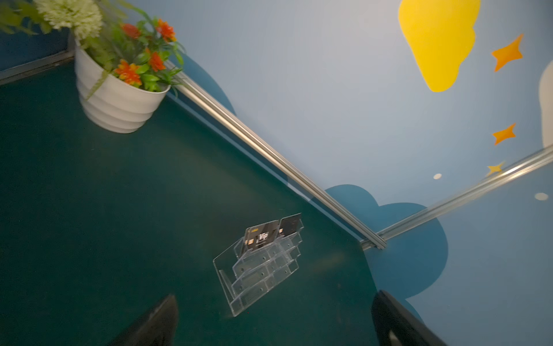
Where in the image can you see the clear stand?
[257, 269]

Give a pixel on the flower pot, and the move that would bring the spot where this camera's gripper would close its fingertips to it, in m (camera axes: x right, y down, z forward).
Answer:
(117, 102), offset (-0.235, -0.164, 0.195)

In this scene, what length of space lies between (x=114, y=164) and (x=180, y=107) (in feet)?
0.761

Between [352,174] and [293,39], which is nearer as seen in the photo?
[293,39]

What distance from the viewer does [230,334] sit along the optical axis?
1.024 ft

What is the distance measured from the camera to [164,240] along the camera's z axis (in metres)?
0.315

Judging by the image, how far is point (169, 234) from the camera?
326 mm

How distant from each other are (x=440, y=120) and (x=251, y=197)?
58.2 cm

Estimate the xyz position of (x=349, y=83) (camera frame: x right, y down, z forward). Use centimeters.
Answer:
(19.5, -23.7, 49.4)

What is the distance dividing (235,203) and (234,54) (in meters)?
0.333

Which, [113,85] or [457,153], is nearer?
[113,85]

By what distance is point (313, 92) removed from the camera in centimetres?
51.2

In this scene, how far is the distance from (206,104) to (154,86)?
0.604ft

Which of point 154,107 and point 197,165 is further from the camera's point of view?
point 197,165

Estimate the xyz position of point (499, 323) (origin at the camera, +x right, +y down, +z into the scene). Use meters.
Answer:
(0.647, 0.372, 0.547)

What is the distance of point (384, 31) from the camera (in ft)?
1.382

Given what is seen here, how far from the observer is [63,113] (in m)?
0.307

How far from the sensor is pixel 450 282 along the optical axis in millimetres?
655

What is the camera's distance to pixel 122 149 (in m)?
0.342
